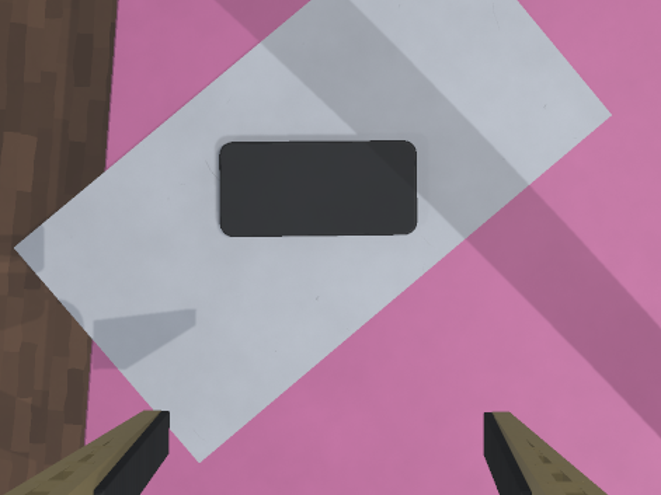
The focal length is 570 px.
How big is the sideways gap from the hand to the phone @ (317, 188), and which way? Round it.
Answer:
3 cm to the left.
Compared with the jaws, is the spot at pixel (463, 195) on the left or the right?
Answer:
Right.
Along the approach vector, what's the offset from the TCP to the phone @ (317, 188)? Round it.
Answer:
28 cm.
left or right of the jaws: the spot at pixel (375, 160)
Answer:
Right.
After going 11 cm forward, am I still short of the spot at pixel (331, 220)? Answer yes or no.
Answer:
Yes.
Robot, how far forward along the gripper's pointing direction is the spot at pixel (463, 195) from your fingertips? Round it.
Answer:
29 cm.
